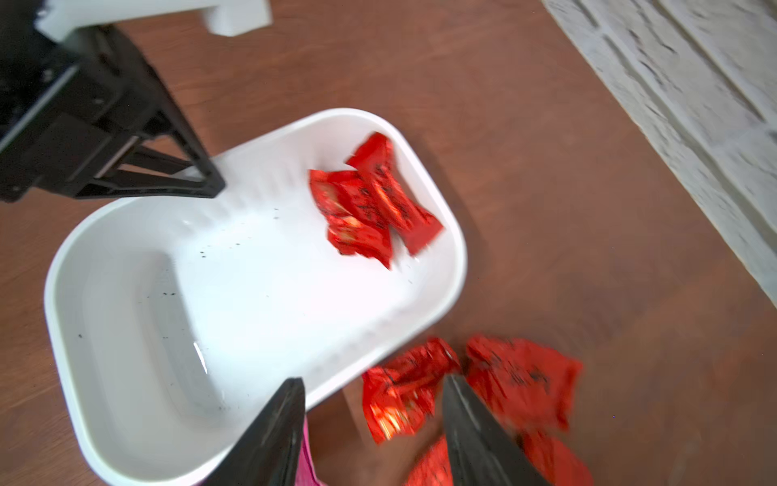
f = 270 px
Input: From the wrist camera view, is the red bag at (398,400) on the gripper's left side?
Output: No
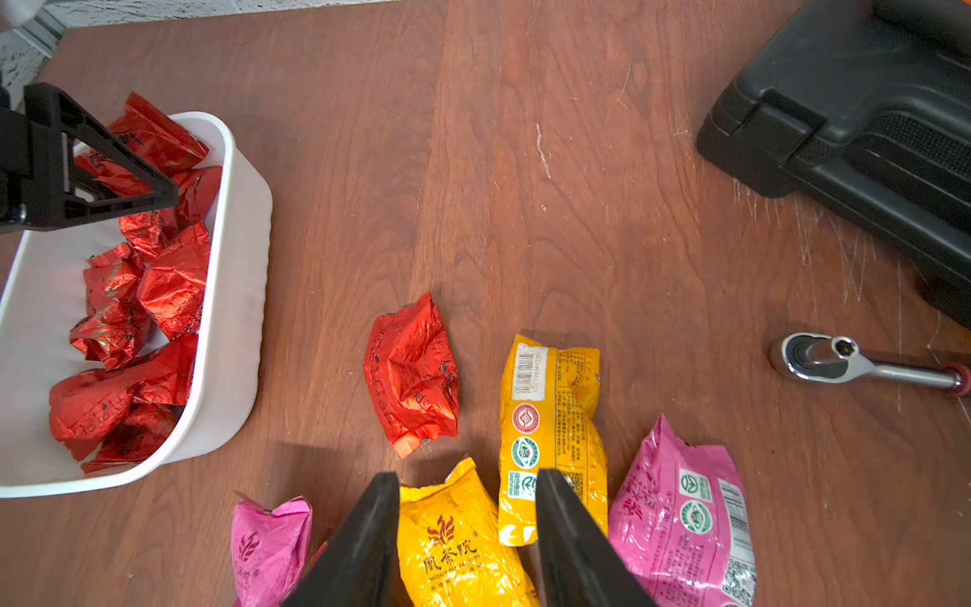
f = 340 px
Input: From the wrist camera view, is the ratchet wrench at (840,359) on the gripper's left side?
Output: No
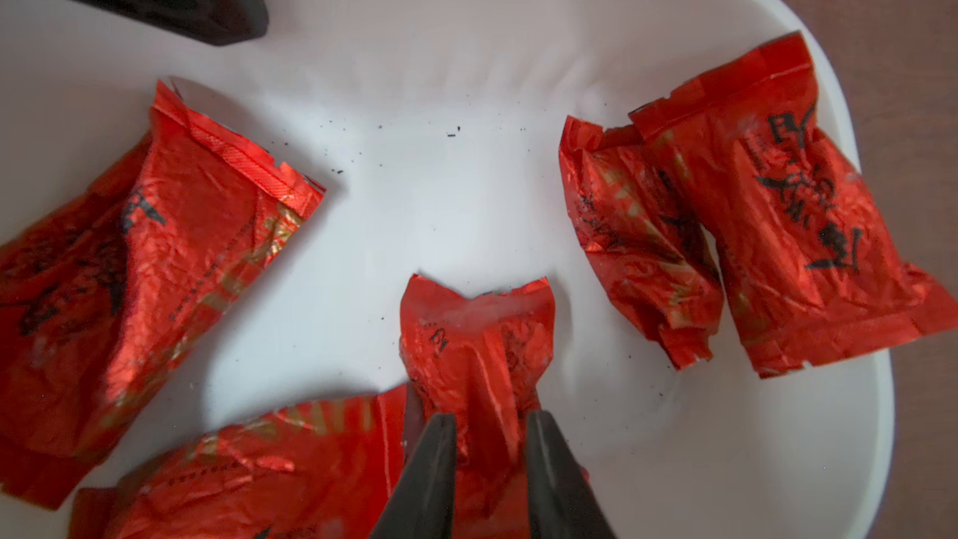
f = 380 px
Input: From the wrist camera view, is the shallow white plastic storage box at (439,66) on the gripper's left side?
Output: Yes
